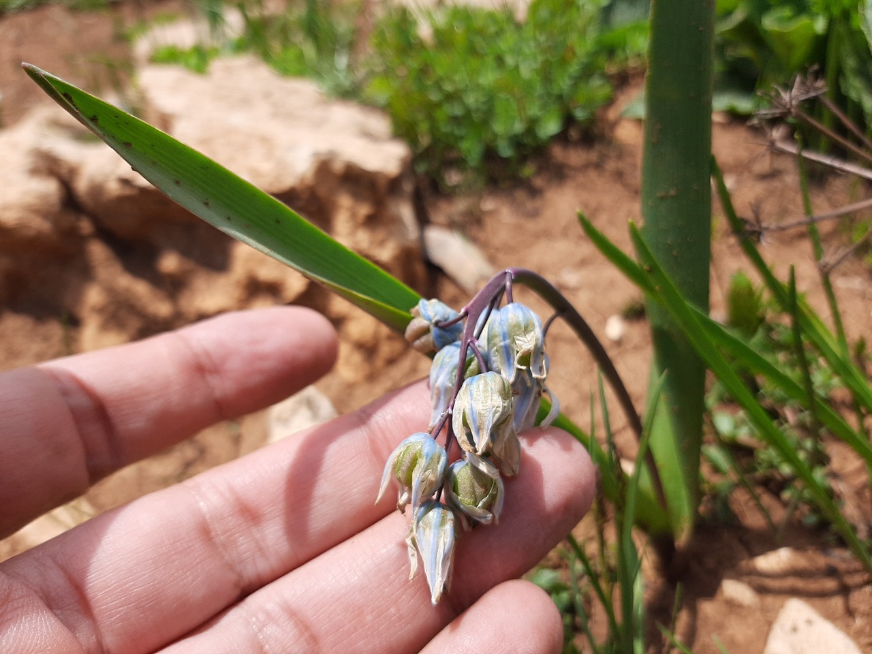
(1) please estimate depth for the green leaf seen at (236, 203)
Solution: About 16.2 centimeters.
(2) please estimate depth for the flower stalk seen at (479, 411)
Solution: About 15.7 centimeters.
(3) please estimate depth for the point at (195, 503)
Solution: About 19.5 centimeters.
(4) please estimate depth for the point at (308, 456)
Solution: About 20.0 centimeters.
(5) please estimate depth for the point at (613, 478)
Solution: About 18.4 centimeters.
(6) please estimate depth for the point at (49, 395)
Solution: About 19.8 centimeters.
